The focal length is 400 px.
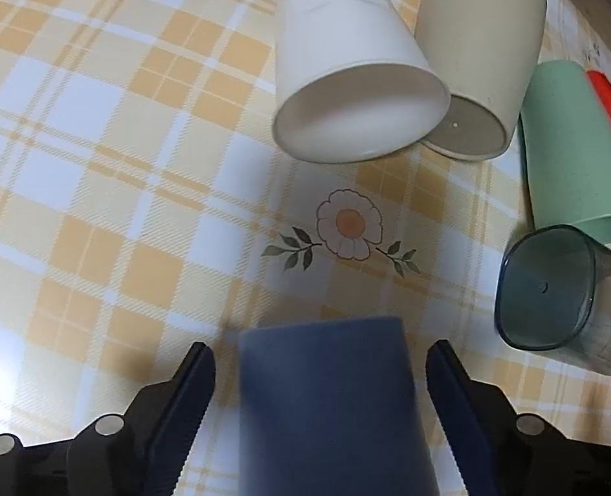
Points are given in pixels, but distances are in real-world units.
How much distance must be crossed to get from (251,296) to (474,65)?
0.436ft

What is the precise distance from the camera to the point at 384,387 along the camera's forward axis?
96 millimetres

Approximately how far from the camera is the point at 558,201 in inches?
6.93

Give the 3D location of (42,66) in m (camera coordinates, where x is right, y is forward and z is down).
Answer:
(-0.112, 0.129, -0.076)

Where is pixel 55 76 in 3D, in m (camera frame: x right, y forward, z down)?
(-0.105, 0.131, -0.071)

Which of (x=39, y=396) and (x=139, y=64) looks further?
(x=139, y=64)

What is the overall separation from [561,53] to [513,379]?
29.7 cm

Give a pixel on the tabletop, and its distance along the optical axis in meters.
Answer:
(18, 150), 0.123 meters

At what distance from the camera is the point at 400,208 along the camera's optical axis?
0.591 feet

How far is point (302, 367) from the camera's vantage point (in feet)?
0.318

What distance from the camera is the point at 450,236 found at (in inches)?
7.45

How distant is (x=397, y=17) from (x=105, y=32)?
0.124 m

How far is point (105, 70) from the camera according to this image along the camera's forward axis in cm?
14.0

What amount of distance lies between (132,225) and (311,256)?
7.1cm

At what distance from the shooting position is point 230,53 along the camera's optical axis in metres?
0.161

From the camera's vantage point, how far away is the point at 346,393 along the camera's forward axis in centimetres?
9.4

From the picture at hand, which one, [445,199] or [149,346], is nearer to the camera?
[149,346]
